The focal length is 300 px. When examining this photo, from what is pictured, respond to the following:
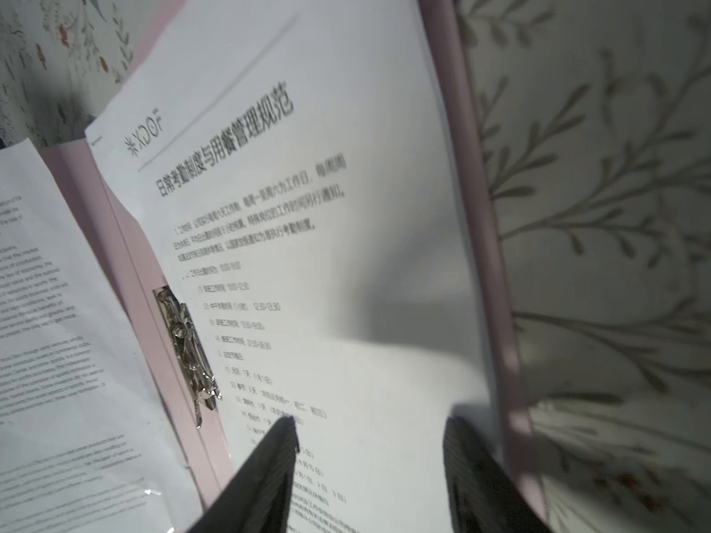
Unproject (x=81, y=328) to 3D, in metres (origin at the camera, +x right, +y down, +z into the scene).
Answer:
(-0.200, 0.043, 0.235)

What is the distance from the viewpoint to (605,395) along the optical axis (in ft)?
0.217

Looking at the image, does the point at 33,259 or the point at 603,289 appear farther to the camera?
the point at 33,259

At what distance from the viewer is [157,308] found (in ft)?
0.762

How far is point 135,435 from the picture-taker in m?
0.255

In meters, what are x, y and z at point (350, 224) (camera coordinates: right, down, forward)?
(-0.002, -0.012, 0.095)

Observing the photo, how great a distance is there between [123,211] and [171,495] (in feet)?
0.730

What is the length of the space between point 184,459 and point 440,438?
254 millimetres

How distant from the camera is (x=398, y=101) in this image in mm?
73

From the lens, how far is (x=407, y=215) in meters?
0.082

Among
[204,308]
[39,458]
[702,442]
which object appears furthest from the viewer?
[39,458]

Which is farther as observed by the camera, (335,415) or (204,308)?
(204,308)

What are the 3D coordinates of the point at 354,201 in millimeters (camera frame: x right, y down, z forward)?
(0, -18, 91)

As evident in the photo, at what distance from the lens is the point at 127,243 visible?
0.740ft

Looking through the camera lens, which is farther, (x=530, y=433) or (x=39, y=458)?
(x=39, y=458)

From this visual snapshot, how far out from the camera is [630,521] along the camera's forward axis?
0.233ft

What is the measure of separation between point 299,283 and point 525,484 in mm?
95

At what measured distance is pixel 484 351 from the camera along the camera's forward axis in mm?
81

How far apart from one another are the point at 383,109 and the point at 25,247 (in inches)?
10.89

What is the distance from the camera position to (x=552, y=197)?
0.061m

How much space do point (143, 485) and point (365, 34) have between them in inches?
13.41

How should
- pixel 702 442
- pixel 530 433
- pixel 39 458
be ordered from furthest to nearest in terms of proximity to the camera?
1. pixel 39 458
2. pixel 530 433
3. pixel 702 442

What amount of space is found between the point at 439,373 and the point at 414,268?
32 mm
